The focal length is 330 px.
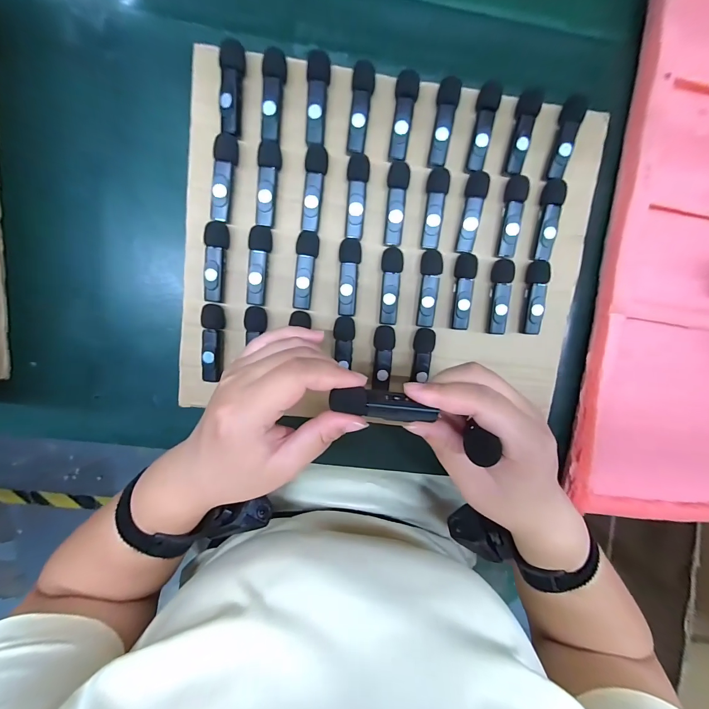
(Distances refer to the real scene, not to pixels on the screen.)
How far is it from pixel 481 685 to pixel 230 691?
13.5 cm

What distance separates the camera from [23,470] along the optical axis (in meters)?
0.99

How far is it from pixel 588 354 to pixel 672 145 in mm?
184

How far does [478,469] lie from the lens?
0.20 metres

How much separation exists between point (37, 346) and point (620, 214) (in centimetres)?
52.3

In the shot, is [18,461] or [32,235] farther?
[18,461]

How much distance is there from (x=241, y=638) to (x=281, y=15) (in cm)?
43.6

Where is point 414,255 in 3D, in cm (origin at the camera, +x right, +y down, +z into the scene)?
(5.4, -8.9, 29.7)

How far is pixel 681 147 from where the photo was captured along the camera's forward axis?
27.9 cm

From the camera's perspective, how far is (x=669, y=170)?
28.0 centimetres

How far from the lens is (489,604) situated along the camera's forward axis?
0.23m

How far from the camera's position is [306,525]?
28.0 centimetres

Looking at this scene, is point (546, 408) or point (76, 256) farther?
point (546, 408)

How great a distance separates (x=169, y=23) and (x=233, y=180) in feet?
0.40

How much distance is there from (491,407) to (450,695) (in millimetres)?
157

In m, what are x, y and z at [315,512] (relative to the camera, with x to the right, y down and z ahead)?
(-0.037, 0.148, 0.309)

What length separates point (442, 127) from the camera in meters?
0.27

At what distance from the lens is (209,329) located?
0.933 ft

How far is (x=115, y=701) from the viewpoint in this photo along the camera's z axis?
0.520 feet

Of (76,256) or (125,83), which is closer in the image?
(125,83)

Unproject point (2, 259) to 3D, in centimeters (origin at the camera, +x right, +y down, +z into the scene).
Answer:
(-29.3, -7.9, 27.5)
